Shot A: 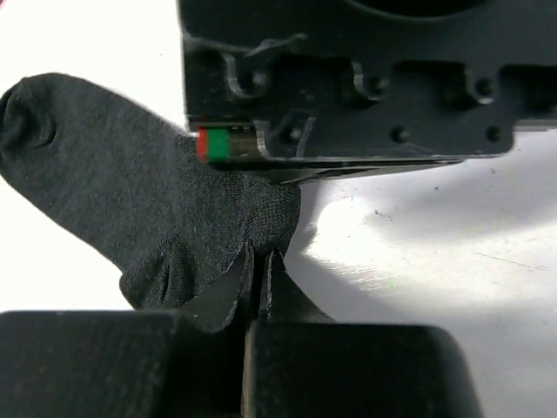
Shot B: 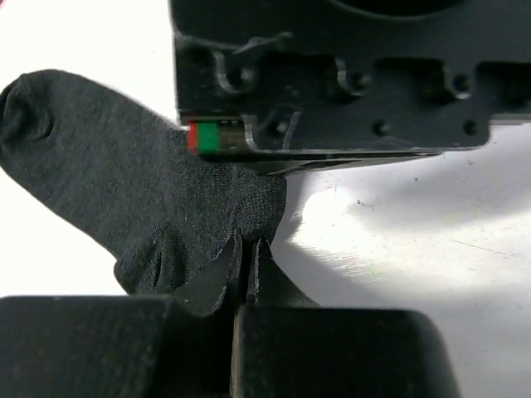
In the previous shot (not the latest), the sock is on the left.
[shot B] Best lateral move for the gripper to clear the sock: right.
